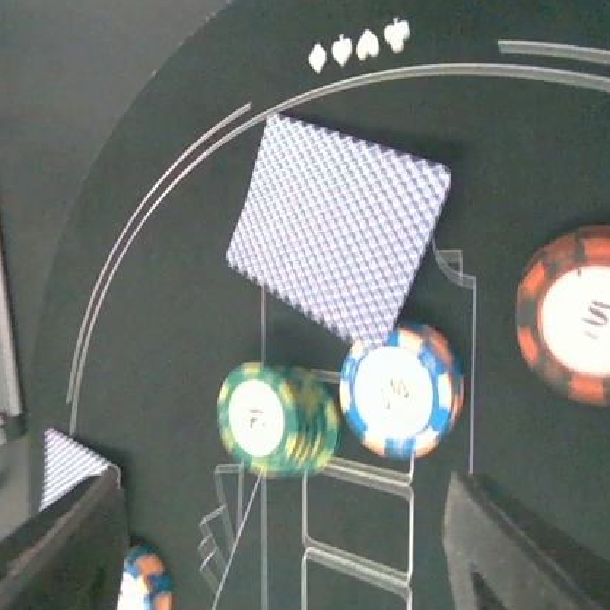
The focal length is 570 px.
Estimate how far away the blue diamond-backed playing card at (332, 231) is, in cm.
19.8
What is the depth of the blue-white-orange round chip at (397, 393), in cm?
18.0
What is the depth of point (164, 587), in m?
0.277
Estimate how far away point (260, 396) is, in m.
0.213
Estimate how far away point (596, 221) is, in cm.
15.4
